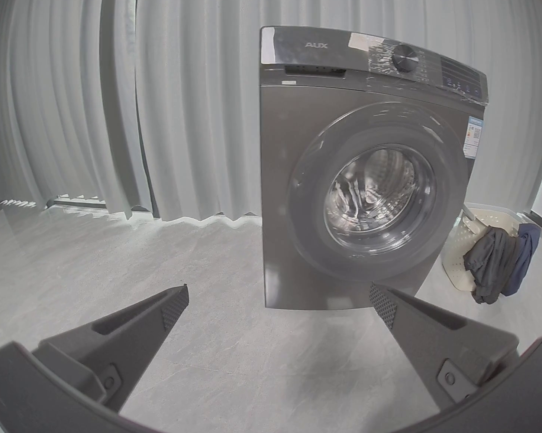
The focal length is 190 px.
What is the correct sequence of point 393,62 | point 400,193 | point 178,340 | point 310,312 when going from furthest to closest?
1. point 310,312
2. point 178,340
3. point 400,193
4. point 393,62

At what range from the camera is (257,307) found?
0.717 m

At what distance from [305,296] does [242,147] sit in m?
0.766

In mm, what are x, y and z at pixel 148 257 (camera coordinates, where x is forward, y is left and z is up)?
(918, 637, -231)

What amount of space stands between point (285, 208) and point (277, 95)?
241 millimetres

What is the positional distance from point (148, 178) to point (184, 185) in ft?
0.852

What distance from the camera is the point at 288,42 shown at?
0.902ft

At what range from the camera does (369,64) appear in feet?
0.909

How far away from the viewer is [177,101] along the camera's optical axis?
0.802m

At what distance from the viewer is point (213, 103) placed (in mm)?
824

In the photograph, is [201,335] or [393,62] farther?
[201,335]

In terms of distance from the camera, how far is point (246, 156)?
3.212 ft

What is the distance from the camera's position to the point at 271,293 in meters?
0.641

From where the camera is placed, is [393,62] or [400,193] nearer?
[393,62]

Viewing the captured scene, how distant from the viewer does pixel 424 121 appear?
317mm

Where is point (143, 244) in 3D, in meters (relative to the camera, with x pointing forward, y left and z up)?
(1.012, 0.737, -0.178)

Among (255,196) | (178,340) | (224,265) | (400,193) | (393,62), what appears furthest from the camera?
(255,196)

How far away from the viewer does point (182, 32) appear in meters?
0.614

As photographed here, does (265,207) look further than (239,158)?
No

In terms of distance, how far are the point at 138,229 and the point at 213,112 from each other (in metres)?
0.889

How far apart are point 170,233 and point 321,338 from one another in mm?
986

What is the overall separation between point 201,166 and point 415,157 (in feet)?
3.216

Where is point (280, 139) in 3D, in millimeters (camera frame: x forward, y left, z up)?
(382, -20, 161)
